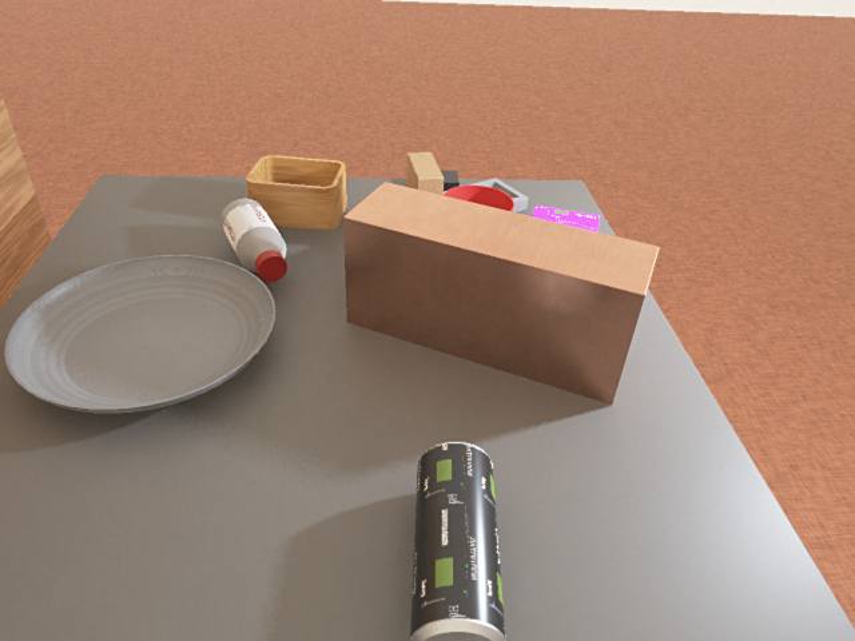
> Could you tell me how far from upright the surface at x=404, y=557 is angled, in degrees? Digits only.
90
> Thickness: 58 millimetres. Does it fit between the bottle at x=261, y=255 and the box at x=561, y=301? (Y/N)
Y
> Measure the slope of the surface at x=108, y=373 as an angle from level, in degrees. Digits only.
0
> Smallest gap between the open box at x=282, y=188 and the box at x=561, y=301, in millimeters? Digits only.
127
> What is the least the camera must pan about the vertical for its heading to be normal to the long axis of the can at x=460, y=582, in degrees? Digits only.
89
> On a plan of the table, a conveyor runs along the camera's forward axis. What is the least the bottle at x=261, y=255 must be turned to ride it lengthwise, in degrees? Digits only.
29
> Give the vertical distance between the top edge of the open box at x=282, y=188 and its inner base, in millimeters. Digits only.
49
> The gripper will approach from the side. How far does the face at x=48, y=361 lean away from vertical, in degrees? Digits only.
65
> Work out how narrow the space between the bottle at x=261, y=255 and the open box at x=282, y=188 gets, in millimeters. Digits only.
20
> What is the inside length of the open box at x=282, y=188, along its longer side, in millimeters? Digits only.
96
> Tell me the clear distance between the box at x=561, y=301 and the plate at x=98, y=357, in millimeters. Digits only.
66
